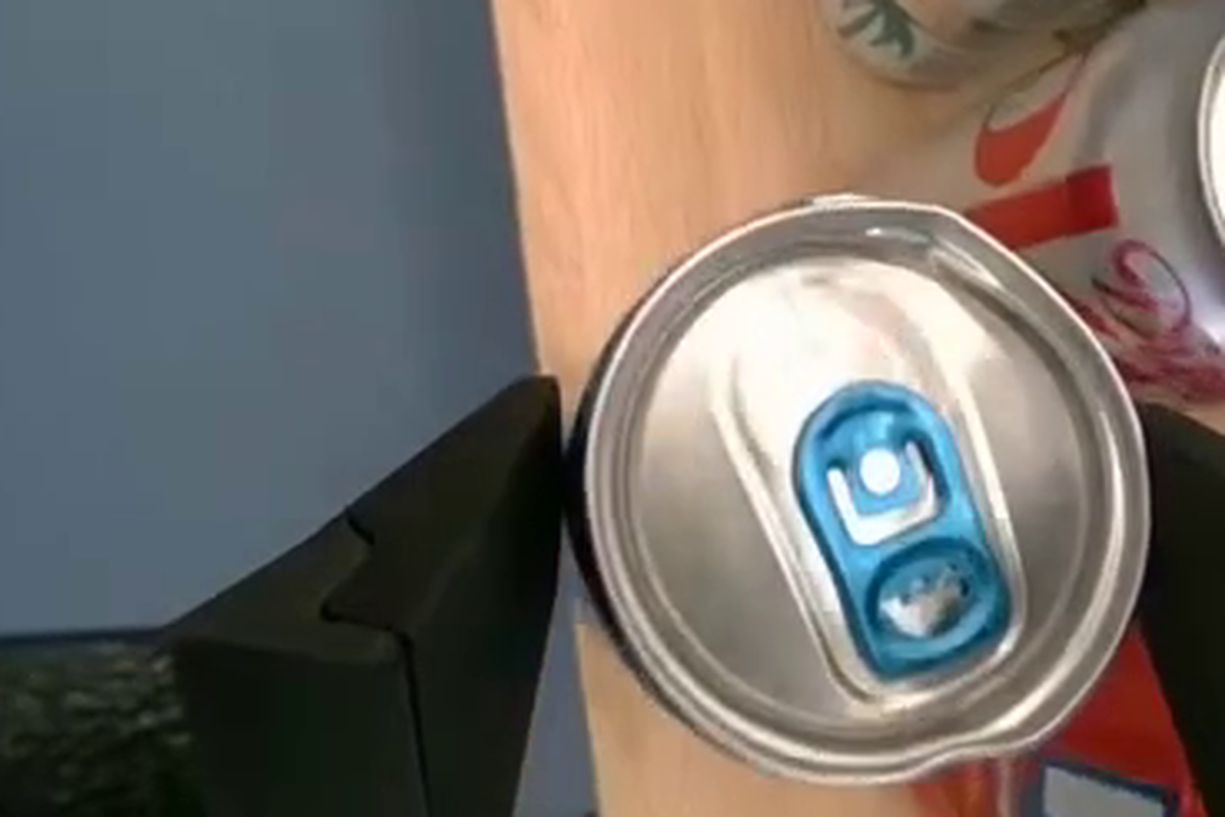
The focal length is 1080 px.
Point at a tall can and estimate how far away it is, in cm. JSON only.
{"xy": [861, 450], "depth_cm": 11.1}
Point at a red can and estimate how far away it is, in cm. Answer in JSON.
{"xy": [1090, 798], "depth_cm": 16.5}
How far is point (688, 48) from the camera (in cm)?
25.2
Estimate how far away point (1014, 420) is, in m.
0.11
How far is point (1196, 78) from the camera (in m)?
0.14
